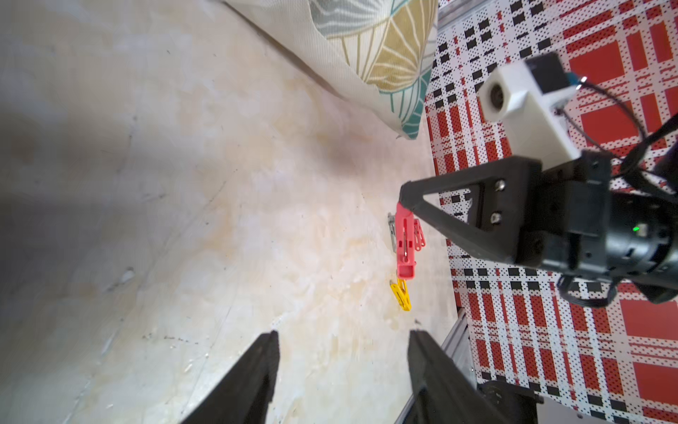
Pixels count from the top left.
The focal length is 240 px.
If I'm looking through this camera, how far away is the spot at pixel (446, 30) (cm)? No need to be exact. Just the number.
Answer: 66
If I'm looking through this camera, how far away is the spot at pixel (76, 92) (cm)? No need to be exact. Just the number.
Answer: 13
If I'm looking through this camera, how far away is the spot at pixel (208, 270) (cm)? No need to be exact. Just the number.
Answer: 17
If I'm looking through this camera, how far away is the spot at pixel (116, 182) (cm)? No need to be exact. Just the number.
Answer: 14
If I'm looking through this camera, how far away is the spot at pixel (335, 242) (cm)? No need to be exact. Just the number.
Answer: 28
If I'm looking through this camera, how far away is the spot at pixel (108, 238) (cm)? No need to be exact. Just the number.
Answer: 13
